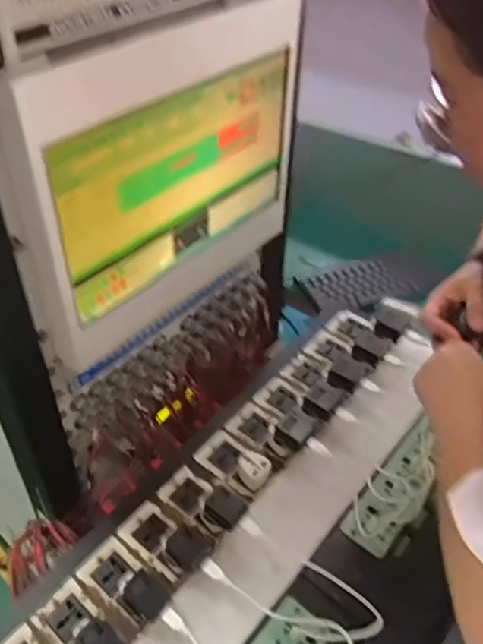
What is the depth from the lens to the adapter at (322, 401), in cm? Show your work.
Opposite edges: (333, 387), (310, 415)
Physical span across the view: about 5.4 cm
Span in pixels = sqrt((333 - 310)^2 + (415 - 387)^2) = 36 px
Focal length: about 560 px
Depth = focal length * physical span / span in pixels = 560 * 5.4 / 36 = 84.0 cm
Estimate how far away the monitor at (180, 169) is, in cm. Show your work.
Opposite edges: (287, 51), (84, 323)
Physical span across the view: about 43.3 cm
Span in pixels = sqrt((287 - 84)^2 + (323 - 51)^2) = 339 px
Depth = focal length * physical span / span in pixels = 560 * 43.3 / 339 = 71.5 cm
